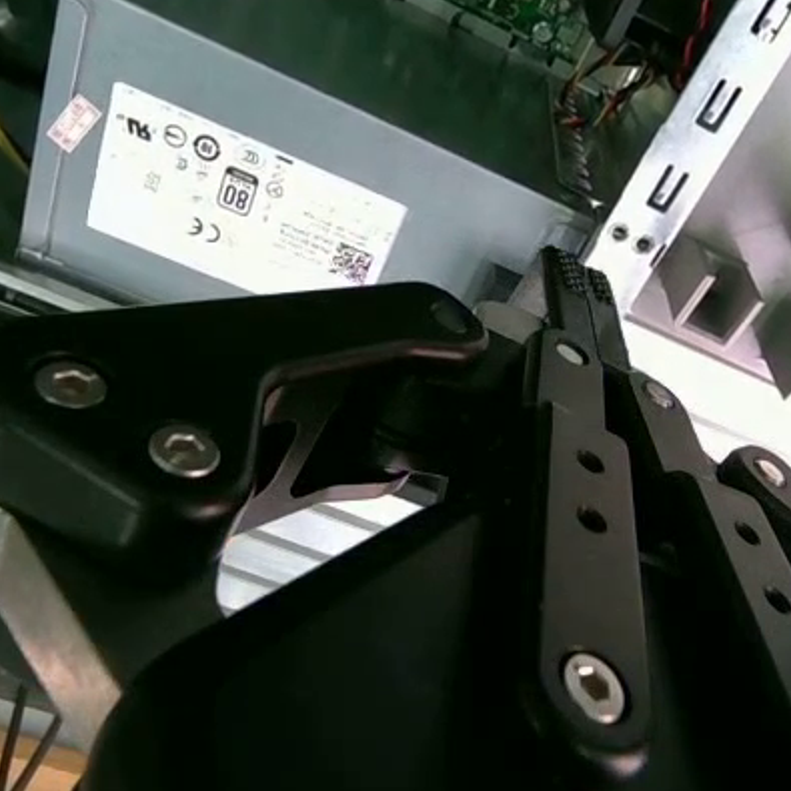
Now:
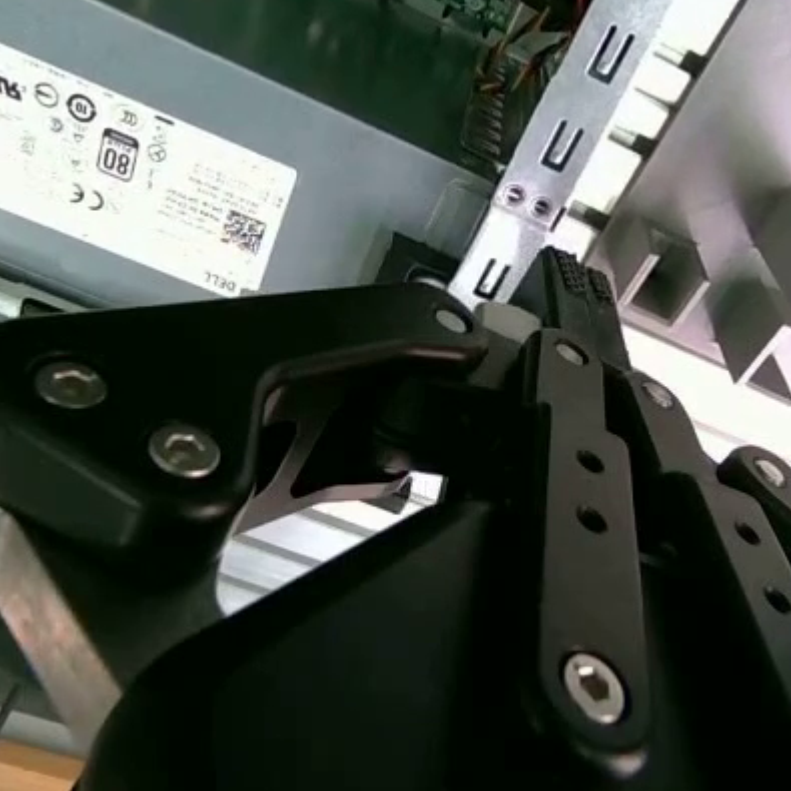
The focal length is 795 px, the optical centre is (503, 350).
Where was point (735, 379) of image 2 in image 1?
[784, 395]
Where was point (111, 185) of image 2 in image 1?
[229, 219]
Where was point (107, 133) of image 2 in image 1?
[229, 171]
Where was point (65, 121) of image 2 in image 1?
[190, 160]
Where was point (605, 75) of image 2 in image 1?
[712, 124]
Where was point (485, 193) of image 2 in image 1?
[584, 229]
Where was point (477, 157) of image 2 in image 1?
[573, 193]
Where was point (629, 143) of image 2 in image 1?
hidden
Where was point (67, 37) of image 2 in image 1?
[198, 82]
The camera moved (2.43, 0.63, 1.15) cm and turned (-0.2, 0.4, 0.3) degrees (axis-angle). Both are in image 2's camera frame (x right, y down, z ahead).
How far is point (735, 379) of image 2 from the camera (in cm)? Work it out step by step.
Same point in image 1: (784, 395)
Lens distortion: small
With the camera's turn undone = (784, 395) rotated by (0.2, -0.4, -0.3) degrees = (778, 391)
Parallax in x = 778 - 735 = 43 px
Pixels from centre = 778 - 503 = 275 px
Depth = (focal length * move right - pixels from centre * move ahead) / parallax = (795 * 2.43 - 275 * 1.15) / 43 = (1931.85 - 316.25) / 43 = 1615.6 / 43 = 37.6 cm
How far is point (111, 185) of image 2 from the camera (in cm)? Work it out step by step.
Same point in image 1: (229, 219)
Lens distortion: small
With the camera's turn undone = (229, 219) rotated by (0.2, -0.4, -0.3) degrees = (222, 217)
Parallax in x = 222 - 111 = 111 px
Pixels from centre = 222 - 503 = -281 px
Depth = (focal length * move right - pixels from centre * move ahead) / parallax = (795 * 2.43 - (-281) * 1.15) / 111 = (1931.85 - (-323.15)) / 111 = 2255 / 111 = 20.3 cm
